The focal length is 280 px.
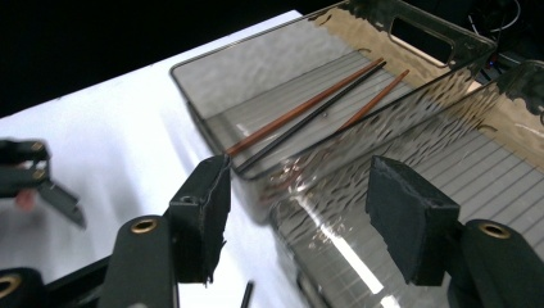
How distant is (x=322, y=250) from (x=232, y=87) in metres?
0.20

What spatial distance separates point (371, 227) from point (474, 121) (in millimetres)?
149

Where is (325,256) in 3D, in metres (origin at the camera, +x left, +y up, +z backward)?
(-0.042, -0.080, -0.218)

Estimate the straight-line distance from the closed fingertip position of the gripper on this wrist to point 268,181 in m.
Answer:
0.08

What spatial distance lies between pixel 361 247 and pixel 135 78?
0.36m

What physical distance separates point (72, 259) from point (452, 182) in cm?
33.7

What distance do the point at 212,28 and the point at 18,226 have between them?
1.436ft

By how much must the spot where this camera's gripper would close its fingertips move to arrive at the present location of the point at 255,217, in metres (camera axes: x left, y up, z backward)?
(0.022, -0.046, -0.118)

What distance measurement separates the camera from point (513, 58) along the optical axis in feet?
4.22

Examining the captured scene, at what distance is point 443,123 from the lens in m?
0.22

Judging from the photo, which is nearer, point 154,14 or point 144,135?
point 144,135

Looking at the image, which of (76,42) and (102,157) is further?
(76,42)

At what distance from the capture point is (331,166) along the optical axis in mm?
222

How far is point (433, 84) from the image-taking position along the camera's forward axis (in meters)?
0.22

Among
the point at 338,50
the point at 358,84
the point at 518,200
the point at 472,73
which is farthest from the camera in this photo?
the point at 338,50

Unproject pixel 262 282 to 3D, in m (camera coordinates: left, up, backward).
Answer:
(0.007, -0.098, -0.210)

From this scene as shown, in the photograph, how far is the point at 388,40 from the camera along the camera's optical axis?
1.140ft

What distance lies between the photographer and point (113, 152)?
12.11 inches

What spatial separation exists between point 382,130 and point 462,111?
66 millimetres

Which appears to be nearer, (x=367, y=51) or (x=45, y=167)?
(x=45, y=167)

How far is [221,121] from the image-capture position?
32.1 cm

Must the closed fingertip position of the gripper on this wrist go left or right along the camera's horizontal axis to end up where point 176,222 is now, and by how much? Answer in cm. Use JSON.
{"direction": "left", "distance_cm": 3.2}

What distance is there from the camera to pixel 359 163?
191mm

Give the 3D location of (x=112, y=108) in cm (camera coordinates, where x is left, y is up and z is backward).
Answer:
(20.3, 5.8, -35.4)

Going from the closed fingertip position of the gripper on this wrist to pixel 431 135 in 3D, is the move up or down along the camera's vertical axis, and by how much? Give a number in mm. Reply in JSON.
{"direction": "up", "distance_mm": 22}

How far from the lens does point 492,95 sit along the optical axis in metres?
0.24

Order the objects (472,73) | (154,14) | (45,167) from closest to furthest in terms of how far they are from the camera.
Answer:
(45,167)
(472,73)
(154,14)
